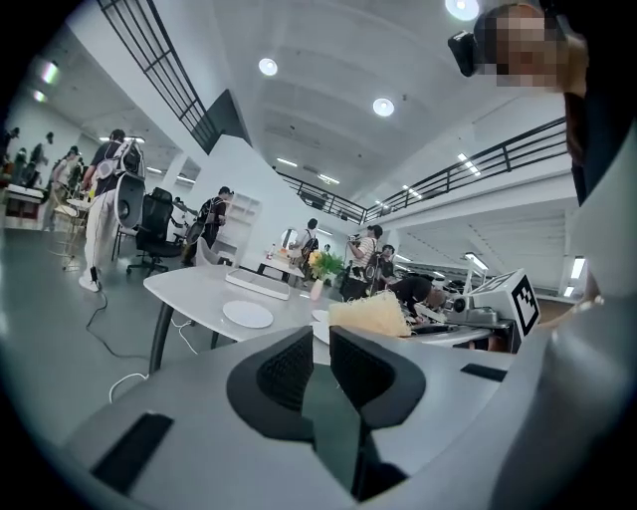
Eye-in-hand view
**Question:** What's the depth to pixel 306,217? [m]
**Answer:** About 4.02 metres

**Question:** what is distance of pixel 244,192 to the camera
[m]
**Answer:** About 3.55 metres

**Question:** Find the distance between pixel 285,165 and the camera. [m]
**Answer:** About 5.37 metres

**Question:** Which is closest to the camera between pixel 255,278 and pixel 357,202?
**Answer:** Pixel 255,278

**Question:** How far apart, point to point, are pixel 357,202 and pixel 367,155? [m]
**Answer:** About 1.80 metres

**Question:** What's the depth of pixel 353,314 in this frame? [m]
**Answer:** About 0.14 metres

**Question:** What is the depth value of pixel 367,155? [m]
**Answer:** About 4.59 metres

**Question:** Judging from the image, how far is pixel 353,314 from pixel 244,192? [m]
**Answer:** About 4.28 metres

